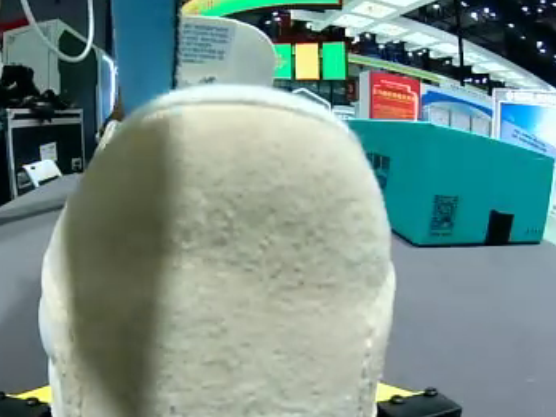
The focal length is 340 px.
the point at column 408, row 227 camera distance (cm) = 39
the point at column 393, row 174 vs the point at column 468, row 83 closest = point at column 393, row 174
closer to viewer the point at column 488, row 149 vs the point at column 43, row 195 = point at column 488, row 149
